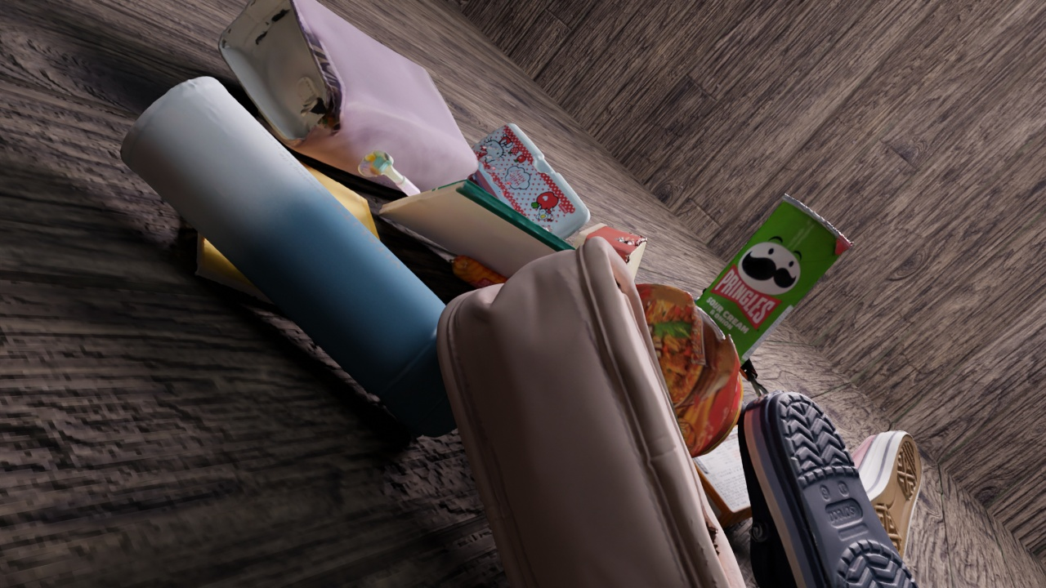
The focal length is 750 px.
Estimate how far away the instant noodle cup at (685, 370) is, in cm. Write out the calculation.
Opposite edges: (650, 283), (704, 454)
Physical span parallel to the image plane: about 14.0 cm
Apparent span = sqrt((704 - 650)^2 + (454 - 283)^2) = 179 px
Depth = focal length * physical span / apparent span = 750 * 14.0 / 179 = 58.7 cm
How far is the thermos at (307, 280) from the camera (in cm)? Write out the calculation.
Opposite edges: (134, 123), (455, 425)
Physical span parallel to the image plane: about 23.2 cm
Apparent span = sqrt((455 - 134)^2 + (425 - 123)^2) = 441 px
Depth = focal length * physical span / apparent span = 750 * 23.2 / 441 = 39.5 cm
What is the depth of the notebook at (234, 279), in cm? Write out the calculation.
Opposite edges: (210, 280), (357, 193)
Physical span parallel to the image plane: about 11.5 cm
Apparent span = sqrt((357 - 210)^2 + (280 - 193)^2) = 171 px
Depth = focal length * physical span / apparent span = 750 * 11.5 / 171 = 50.4 cm
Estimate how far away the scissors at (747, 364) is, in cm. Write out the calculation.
Opposite edges: (700, 296), (763, 395)
Physical span parallel to the image plane: about 13.5 cm
Apparent span = sqrt((763 - 700)^2 + (395 - 296)^2) = 117 px
Depth = focal length * physical span / apparent span = 750 * 13.5 / 117 = 86.5 cm
